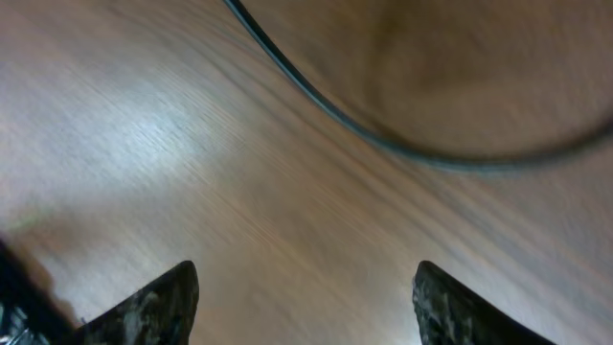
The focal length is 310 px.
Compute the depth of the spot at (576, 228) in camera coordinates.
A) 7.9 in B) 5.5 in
B
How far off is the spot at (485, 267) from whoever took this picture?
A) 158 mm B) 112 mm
A
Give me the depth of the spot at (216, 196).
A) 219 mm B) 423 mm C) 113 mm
A
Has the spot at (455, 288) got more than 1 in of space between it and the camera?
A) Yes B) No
A
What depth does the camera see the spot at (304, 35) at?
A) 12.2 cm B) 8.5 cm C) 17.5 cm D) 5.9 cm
C
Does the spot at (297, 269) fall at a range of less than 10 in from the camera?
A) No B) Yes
B
